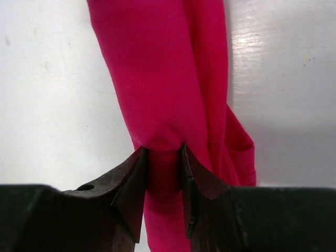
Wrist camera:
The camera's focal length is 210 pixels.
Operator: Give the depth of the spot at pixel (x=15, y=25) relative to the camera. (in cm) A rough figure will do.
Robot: 24 cm
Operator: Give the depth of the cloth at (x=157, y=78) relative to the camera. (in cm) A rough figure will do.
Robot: 13 cm
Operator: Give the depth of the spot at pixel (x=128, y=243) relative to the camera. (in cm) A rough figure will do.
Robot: 8 cm
